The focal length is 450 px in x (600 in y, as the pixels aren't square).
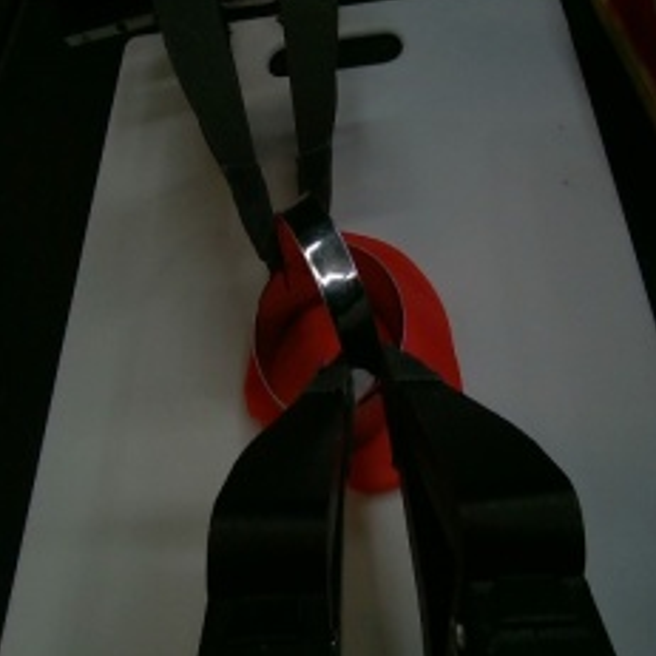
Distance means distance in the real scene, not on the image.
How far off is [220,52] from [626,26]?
220 mm

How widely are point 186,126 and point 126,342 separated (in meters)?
0.101

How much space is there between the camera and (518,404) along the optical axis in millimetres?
178

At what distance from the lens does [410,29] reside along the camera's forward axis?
0.847ft

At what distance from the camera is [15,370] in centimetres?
21.2

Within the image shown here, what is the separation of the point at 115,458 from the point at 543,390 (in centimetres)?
18.1

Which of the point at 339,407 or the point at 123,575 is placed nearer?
the point at 339,407

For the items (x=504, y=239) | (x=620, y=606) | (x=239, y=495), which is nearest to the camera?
(x=239, y=495)

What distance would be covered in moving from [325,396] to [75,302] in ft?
0.542

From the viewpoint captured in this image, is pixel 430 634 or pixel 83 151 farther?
pixel 83 151

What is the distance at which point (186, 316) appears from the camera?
210 millimetres

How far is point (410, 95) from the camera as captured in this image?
241mm

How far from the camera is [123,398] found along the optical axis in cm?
20.0

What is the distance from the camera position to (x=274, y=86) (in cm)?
25.6

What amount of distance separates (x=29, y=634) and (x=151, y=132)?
19.0cm

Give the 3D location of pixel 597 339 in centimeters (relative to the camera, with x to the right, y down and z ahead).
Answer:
(11.4, 0.4, 18.3)

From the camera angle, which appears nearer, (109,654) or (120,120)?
(109,654)

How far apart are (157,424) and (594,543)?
0.176 m

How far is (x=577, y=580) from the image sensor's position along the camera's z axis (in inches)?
2.73

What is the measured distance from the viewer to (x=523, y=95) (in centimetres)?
23.2

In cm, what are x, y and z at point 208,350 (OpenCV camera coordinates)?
(-5.4, 0.8, 20.3)

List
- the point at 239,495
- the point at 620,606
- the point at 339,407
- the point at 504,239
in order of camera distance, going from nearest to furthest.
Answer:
the point at 239,495
the point at 339,407
the point at 620,606
the point at 504,239

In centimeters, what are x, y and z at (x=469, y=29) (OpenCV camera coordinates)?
(8.2, -12.9, 25.3)
